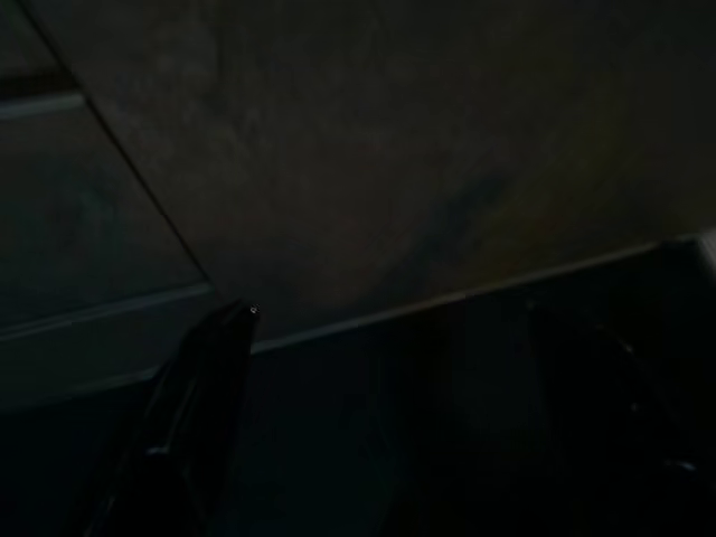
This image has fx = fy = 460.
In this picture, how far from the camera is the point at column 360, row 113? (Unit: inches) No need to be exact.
It's roughly 12in from the lens.
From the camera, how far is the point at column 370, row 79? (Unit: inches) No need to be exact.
I'd say 11in.
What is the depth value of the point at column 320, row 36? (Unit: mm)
255mm or so.
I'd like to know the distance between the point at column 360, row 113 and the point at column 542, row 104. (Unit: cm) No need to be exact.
14cm or so.
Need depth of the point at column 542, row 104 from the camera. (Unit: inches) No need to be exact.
Depth: 14in.
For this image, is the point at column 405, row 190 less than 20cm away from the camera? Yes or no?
No
